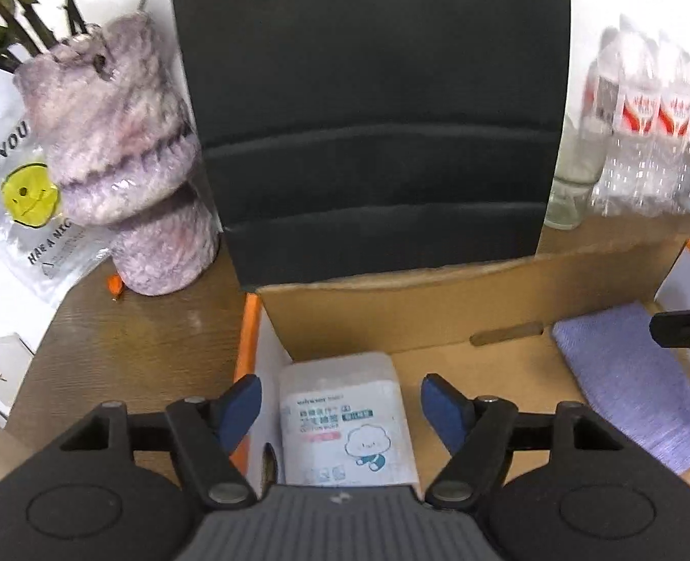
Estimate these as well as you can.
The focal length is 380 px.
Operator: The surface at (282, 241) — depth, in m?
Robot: 0.289
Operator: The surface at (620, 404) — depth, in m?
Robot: 0.189
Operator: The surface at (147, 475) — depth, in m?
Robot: 0.058
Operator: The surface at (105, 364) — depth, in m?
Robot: 0.270
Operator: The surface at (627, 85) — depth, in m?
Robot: 0.252
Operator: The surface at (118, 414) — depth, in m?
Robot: 0.079
